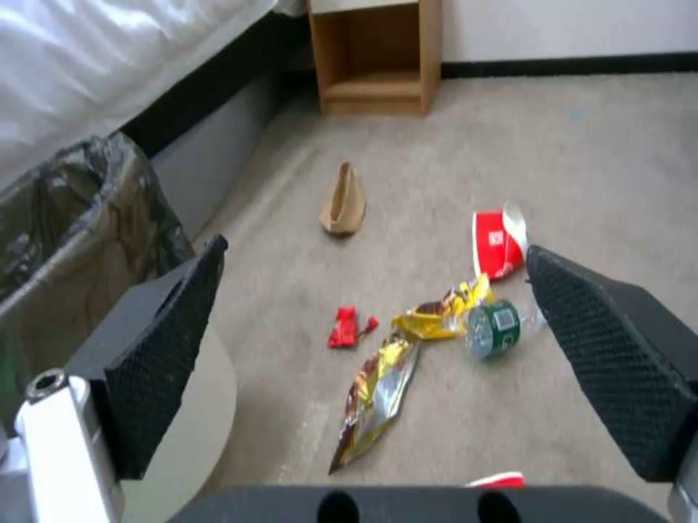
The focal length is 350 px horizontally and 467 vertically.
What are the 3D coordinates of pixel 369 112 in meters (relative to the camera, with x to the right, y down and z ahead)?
(0.071, -0.402, 1.266)

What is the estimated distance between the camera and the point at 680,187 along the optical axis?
29.73 inches

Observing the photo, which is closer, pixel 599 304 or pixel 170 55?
pixel 599 304

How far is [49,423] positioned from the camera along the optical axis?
62mm

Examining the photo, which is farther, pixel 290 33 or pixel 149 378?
pixel 290 33

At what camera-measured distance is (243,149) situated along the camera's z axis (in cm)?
113.0

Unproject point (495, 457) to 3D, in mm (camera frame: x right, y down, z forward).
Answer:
(188, 189, 456)

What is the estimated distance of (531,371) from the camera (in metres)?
0.527

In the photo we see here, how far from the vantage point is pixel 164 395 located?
85mm

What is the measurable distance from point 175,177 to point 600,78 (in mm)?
1340

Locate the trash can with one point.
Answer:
[65,211]

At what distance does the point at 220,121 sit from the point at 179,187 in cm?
21.7

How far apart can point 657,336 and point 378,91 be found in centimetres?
124.4

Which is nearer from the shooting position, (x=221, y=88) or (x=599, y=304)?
(x=599, y=304)

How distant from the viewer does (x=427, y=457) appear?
469mm

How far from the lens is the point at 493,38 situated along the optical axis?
1.274 meters

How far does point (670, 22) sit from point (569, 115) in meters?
0.395

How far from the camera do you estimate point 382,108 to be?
1.245 metres
